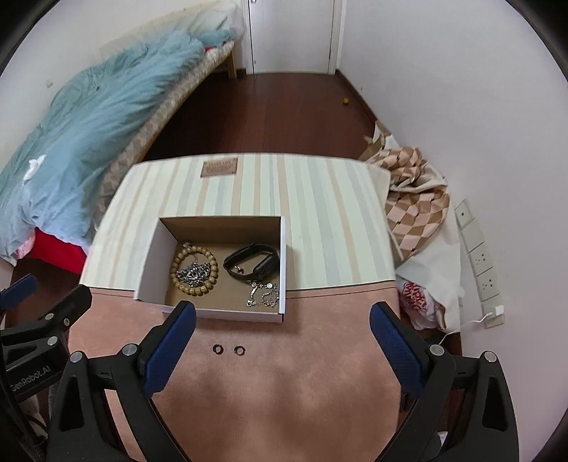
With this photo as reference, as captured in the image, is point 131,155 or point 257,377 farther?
point 131,155

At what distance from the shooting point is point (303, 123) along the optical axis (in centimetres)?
126.3

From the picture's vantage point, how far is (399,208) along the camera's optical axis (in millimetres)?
673

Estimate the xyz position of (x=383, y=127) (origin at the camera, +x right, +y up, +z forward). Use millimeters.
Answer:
(482, 540, 857)

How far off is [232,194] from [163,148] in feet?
3.850

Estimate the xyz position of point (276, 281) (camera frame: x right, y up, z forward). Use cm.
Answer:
(-0.8, -5.5, 29.8)

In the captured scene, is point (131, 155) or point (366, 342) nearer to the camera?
point (366, 342)

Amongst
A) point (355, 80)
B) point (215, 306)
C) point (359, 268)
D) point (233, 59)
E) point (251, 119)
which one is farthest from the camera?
point (233, 59)

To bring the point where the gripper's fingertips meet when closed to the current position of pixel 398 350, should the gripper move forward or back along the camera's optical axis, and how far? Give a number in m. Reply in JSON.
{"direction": "back", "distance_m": 0.055}

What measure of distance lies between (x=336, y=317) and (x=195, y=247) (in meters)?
0.229

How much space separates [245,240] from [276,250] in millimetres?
48

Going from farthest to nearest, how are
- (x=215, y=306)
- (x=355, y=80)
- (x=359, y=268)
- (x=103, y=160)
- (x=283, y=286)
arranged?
(x=355, y=80)
(x=103, y=160)
(x=359, y=268)
(x=215, y=306)
(x=283, y=286)

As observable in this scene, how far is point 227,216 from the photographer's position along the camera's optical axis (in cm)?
27.0

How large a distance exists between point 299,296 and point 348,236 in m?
0.125

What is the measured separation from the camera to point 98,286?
0.288 meters

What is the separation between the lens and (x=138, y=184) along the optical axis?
40.3 centimetres

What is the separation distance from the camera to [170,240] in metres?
0.301

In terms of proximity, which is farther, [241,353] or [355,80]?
[355,80]

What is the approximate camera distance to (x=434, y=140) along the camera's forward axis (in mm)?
684

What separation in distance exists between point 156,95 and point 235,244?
2.236 ft

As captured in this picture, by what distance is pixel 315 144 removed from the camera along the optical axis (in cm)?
115.2

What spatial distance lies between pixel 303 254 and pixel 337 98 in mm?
1724

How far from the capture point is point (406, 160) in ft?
2.167

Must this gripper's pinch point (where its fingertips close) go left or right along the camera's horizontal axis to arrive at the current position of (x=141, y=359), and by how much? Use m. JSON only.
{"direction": "left", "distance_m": 0.052}

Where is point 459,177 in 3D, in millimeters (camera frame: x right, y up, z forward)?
(644, 234, 575)

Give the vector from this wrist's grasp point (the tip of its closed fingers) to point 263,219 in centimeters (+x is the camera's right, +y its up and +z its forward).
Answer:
(-2.5, 6.4, 14.5)

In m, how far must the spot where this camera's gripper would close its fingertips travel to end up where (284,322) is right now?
0.162
